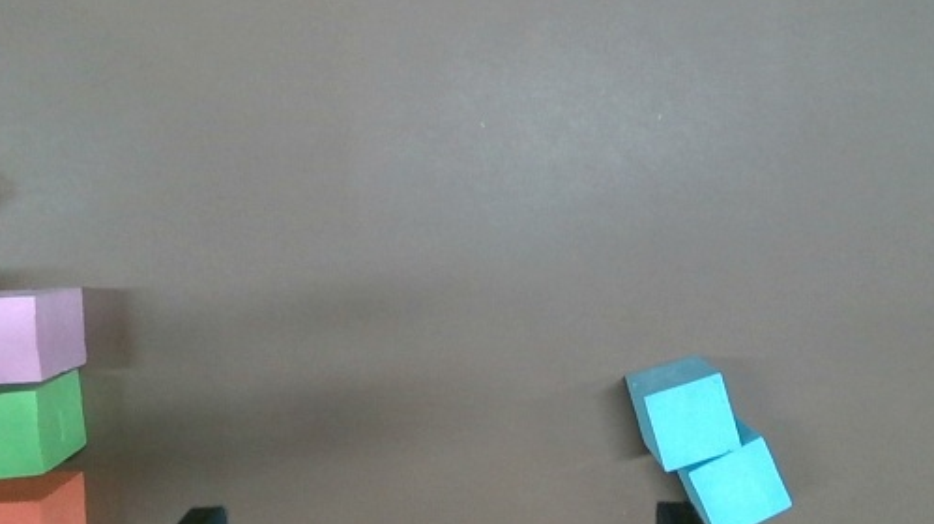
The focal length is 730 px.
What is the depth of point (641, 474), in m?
0.579
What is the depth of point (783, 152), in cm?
56.6
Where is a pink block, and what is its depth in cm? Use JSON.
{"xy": [8, 335], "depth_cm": 48.4}
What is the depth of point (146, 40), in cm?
53.6
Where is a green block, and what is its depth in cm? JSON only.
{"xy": [12, 433], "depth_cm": 49.1}
